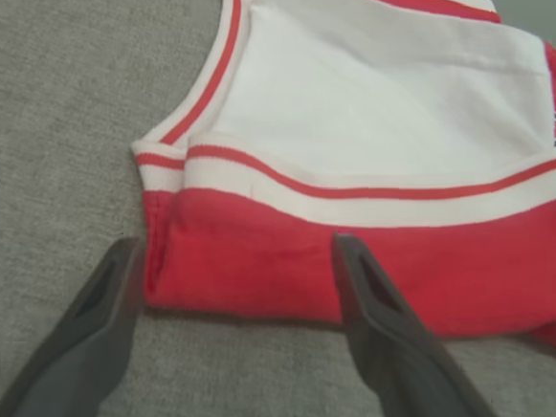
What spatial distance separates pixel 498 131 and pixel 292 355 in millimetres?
119

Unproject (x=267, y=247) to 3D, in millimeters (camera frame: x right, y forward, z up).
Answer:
(-3, 116, -10)

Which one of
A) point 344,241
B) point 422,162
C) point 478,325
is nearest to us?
point 344,241

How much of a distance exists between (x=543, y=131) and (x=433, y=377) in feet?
0.471

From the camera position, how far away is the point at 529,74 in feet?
0.615

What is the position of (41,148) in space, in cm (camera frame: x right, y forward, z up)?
(-6.3, 12.1, 1.6)

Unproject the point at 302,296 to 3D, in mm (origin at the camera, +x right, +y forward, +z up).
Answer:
(6, 119, -22)

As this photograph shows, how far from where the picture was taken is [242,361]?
4.50 inches

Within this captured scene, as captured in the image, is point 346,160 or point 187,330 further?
point 346,160

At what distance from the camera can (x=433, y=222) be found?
0.470 ft

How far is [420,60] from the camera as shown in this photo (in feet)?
0.627

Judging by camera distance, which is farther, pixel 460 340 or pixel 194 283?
pixel 460 340

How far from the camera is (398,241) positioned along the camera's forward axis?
134 millimetres

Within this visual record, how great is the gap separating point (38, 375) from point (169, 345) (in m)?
0.044

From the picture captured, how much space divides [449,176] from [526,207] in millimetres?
30

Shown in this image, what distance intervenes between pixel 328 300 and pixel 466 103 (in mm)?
108

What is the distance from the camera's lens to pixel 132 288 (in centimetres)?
9.0

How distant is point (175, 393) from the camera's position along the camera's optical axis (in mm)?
104

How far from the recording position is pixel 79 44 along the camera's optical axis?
0.484ft

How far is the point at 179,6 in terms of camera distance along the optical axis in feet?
0.599

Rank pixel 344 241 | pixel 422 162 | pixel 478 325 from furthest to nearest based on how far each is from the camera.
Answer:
1. pixel 422 162
2. pixel 478 325
3. pixel 344 241

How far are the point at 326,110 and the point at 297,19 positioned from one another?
0.049m

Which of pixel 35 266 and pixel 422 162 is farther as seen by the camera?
pixel 422 162
